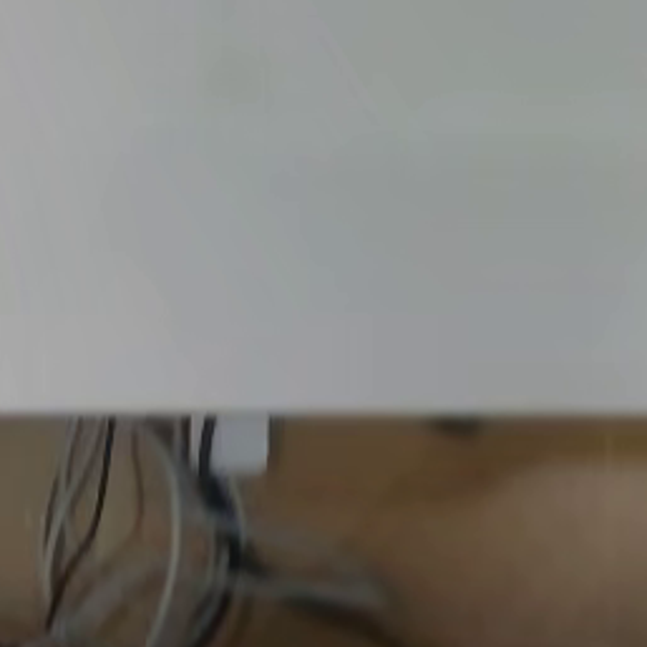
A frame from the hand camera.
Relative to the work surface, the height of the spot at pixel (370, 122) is 0.00 m.
